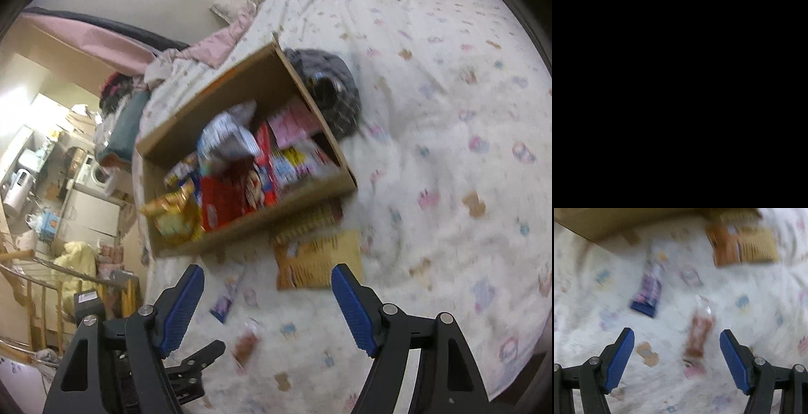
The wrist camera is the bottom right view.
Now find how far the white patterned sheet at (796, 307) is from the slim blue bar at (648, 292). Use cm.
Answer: Approximately 19.3cm
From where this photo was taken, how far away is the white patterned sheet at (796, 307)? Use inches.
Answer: Approximately 6.2in
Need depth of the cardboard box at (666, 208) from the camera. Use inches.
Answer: Approximately 5.1in
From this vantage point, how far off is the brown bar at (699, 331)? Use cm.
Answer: Approximately 15.6cm
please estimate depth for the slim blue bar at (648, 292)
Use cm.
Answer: Approximately 15.5cm
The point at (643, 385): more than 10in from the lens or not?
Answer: No
